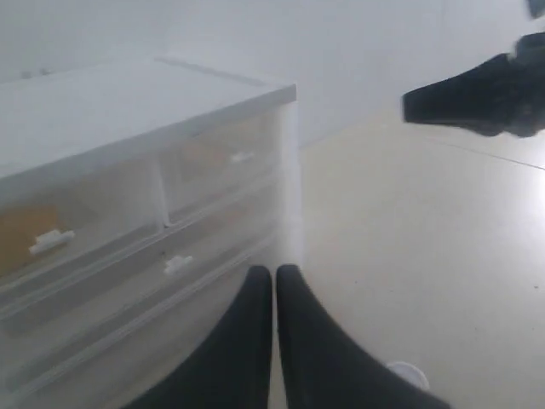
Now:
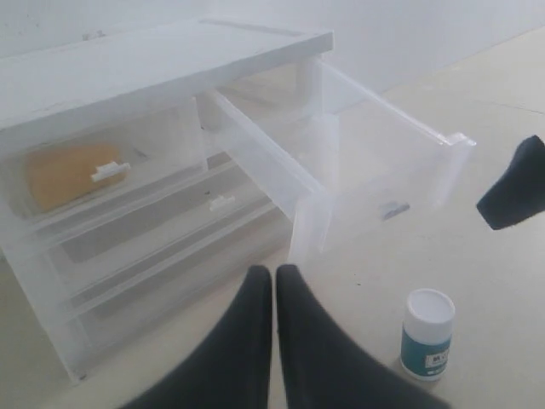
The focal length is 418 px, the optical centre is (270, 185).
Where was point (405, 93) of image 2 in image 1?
[361, 131]
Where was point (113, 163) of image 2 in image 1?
[55, 231]
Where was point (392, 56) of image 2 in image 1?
[347, 96]
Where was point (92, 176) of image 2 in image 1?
[30, 249]
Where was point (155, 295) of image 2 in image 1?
[100, 371]
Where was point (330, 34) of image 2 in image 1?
[294, 86]
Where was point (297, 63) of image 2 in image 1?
[260, 113]
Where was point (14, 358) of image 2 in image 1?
out of view
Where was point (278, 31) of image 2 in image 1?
[239, 78]
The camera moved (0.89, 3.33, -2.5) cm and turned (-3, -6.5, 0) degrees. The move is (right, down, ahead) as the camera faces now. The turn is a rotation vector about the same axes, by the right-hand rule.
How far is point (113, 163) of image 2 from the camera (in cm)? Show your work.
In image 1: (55, 231)
Lens distortion: small
Corrected for the turn = (55, 231) rotated by (3, 6.5, 0) degrees = (113, 207)
Shift in y = 207 - 163 = 44 px
Pixels from centre = 207 - 185 = 22 px
Depth = (focal length * move down - pixels from centre * move ahead) / shift = (418 * 3.33 - 22 * (-2.5)) / 44 = (1391.94 - (-55)) / 44 = 1446.94 / 44 = 32.9 cm
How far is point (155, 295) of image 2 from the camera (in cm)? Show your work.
In image 1: (100, 371)
Lens distortion: small
Corrected for the turn = (100, 371) rotated by (3, 6.5, 0) degrees = (156, 339)
Shift in y = 339 - 295 = 44 px
Pixels from centre = 339 - 185 = 154 px
Depth = (focal length * move down - pixels from centre * move ahead) / shift = (418 * 3.33 - 154 * (-2.5)) / 44 = (1391.94 - (-385)) / 44 = 1776.94 / 44 = 40.4 cm
